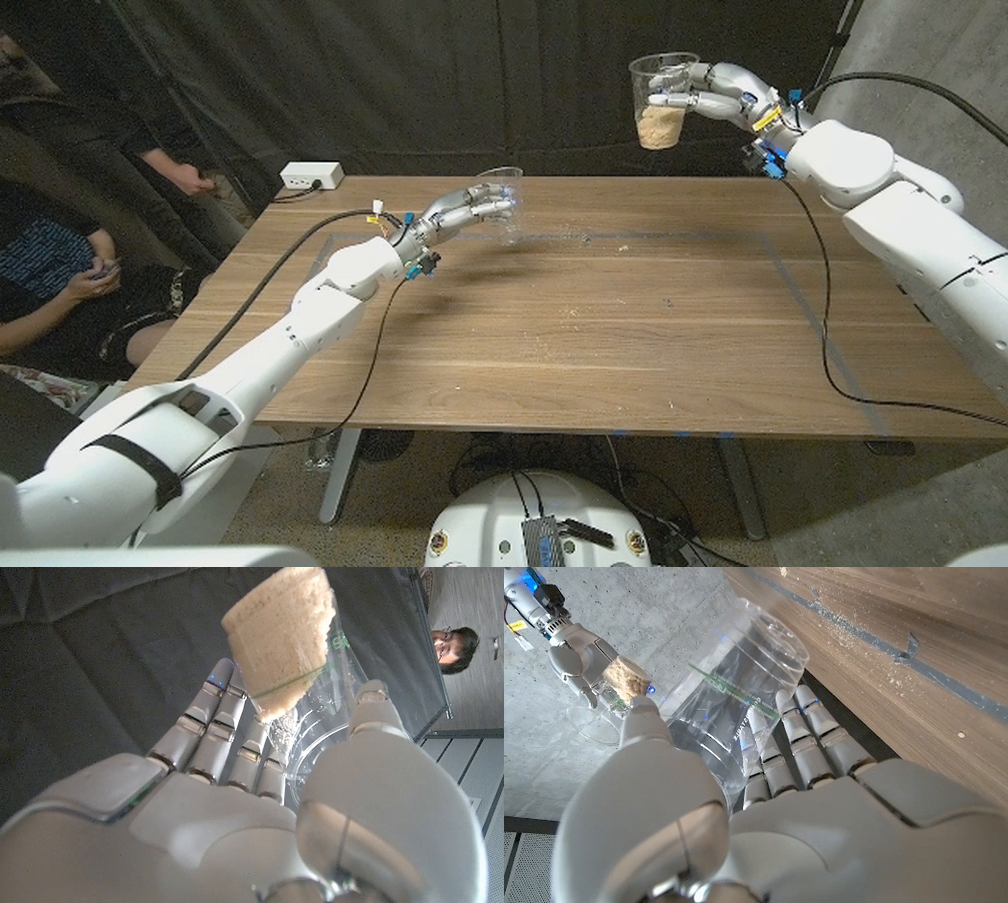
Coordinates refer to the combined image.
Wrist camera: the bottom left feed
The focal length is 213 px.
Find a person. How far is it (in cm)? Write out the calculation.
Location: (449, 649)
Edges: (454, 629), (460, 672)
Span in pixels = sqrt((460 - 454)^2 + (672 - 629)^2) = 43 px
Physical span: about 21.7 cm
Depth = focal length * physical span / span in pixels = 213 * 21.7 / 43 = 107.5 cm
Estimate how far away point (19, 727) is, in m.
0.356
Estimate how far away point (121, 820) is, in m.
0.057
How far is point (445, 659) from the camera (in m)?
1.137
